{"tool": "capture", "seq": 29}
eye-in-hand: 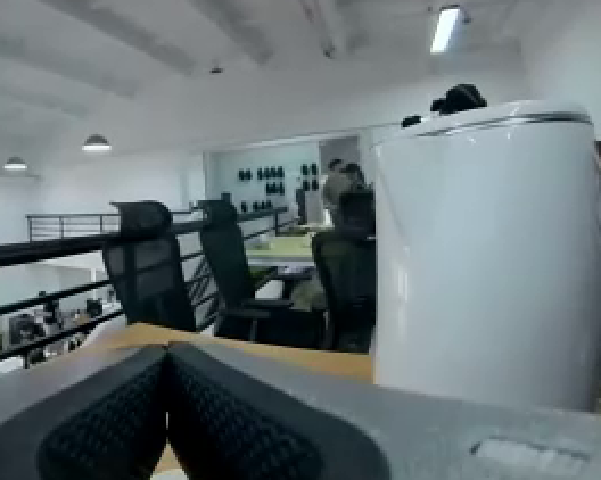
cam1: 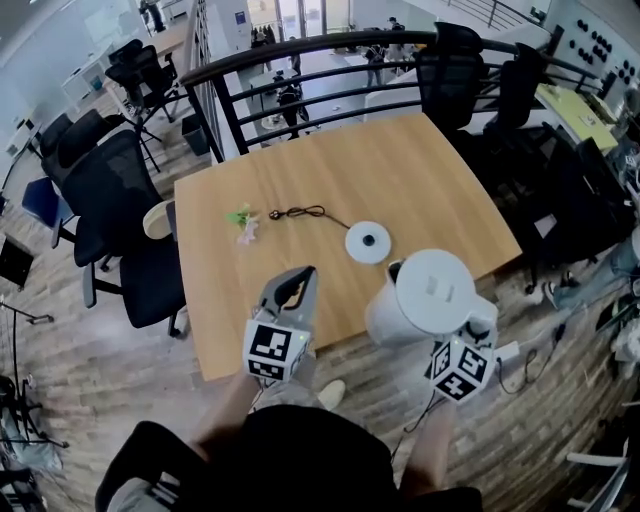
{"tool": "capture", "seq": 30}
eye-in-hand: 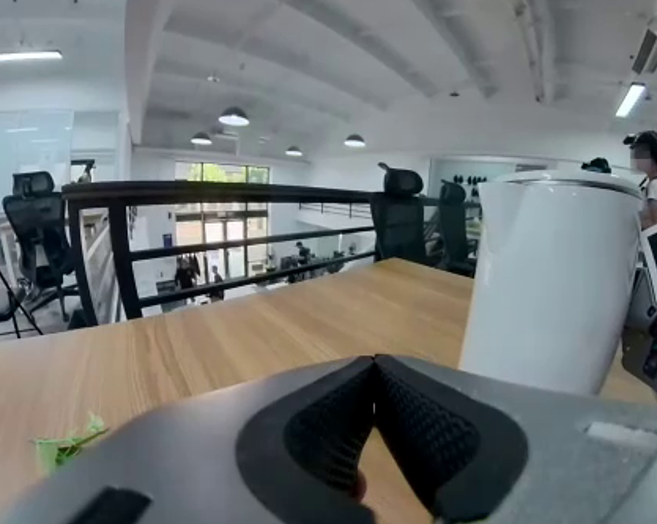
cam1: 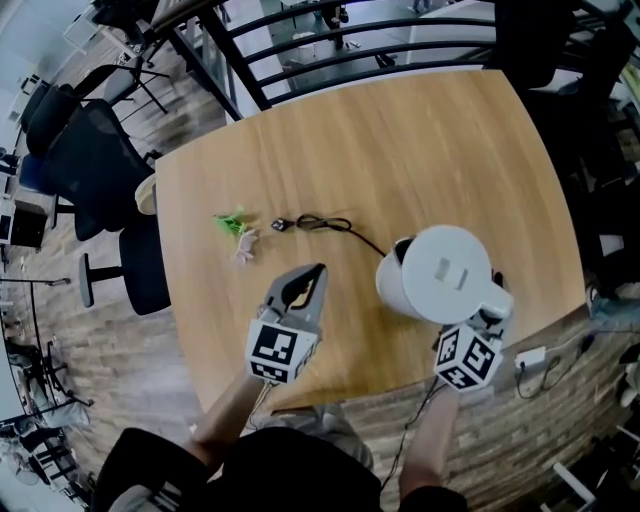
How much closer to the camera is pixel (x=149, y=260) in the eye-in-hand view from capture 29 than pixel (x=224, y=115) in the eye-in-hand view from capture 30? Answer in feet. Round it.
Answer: 7 ft
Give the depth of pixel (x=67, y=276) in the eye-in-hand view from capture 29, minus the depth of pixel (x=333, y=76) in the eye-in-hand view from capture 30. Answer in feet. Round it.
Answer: 8 ft
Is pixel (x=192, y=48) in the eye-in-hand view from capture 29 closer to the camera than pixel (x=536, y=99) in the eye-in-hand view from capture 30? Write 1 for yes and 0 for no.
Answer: 0
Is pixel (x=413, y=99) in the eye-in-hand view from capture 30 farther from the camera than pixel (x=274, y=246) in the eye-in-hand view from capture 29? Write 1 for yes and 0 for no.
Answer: 1
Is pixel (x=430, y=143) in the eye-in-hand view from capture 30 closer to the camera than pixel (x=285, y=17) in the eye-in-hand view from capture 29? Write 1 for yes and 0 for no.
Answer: 0
